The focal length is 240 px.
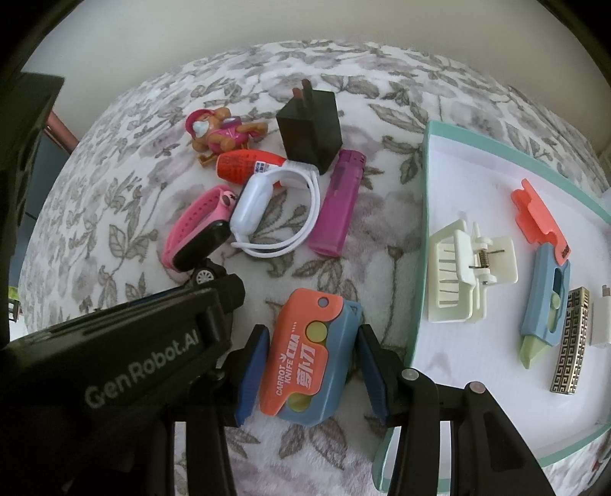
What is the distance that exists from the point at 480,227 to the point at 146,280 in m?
0.254

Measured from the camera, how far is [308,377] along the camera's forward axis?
3.90 inches

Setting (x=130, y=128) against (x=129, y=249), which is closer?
(x=129, y=249)

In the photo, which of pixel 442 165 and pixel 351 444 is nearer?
pixel 351 444

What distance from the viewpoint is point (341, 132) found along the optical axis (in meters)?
0.170

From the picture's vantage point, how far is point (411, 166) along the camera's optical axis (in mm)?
152

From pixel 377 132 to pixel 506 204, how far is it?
0.121 m

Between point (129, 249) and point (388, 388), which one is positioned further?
point (129, 249)

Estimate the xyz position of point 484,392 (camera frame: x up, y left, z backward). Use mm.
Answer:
(-45, -63, -59)

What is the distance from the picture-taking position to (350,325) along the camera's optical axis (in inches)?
4.27

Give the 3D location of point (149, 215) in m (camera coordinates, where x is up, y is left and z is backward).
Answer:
(0.049, 0.149, -0.177)

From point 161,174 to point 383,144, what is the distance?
21.3cm

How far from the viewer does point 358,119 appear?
0.172 metres

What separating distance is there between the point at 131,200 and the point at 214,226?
16.0 centimetres

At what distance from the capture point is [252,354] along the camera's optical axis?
89mm

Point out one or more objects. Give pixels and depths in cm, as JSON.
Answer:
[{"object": "teal-rimmed tray", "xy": [427, 213], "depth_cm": 10.8}, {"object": "orange-and-blue carrot knife", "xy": [309, 355], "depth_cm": 10.2}]

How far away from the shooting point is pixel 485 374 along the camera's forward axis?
0.102 metres

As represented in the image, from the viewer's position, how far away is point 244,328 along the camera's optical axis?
0.444ft
